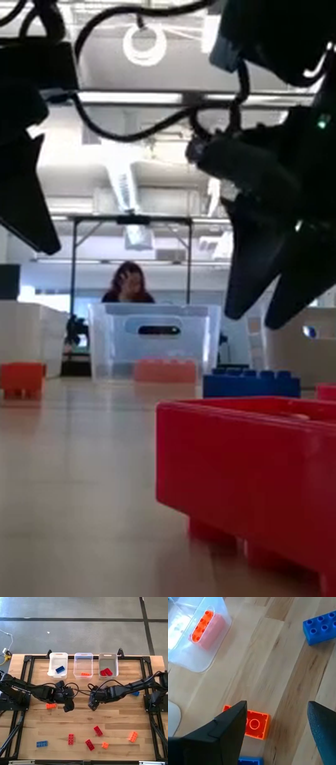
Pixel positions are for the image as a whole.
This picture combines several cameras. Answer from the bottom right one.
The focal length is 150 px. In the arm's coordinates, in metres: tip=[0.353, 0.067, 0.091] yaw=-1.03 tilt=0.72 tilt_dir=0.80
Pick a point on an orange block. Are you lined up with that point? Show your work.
Orange block: pixel (254, 724)
Going straight down, the gripper lands at: (291, 721)
Gap right in the picture: about -0.046 m
Gap up in the picture: about -0.004 m
Picture right, in the arm's axes = (cos(yaw), sin(yaw)) = (cos(-1.03), sin(-1.03)) = (0.515, -0.857)
Picture up, in the arm's axes = (-sin(yaw), cos(yaw)) = (0.857, 0.515)
Move = gap right * picture right + gap up * picture up = -0.046 * (0.515, -0.857) + (-0.004) * (0.857, 0.515) = (-0.027, 0.037) m
Target = tip + move = (0.353, 0.067) + (-0.027, 0.037) = (0.326, 0.104) m
Distance to move = sqrt((-0.027)^2 + 0.037^2) = 0.046 m
Lined up (within 0.02 m)? 0.046 >= 0.02, so no
